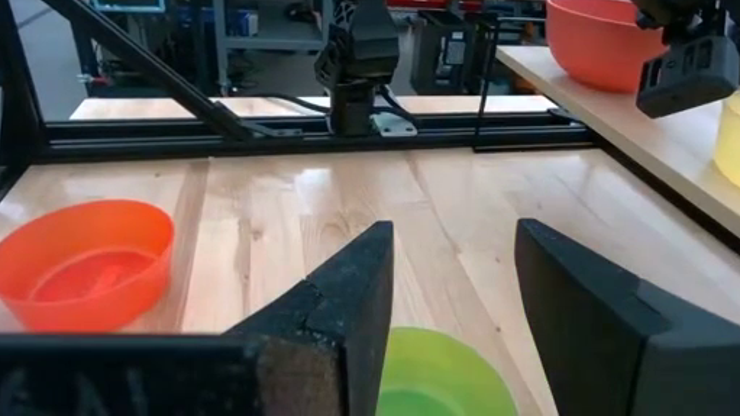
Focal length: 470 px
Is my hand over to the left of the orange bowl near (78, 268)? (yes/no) No.
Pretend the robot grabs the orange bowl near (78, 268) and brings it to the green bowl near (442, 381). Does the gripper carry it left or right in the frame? Right.
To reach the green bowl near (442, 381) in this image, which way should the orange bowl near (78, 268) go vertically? Down.
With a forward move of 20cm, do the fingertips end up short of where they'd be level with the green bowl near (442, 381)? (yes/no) No.
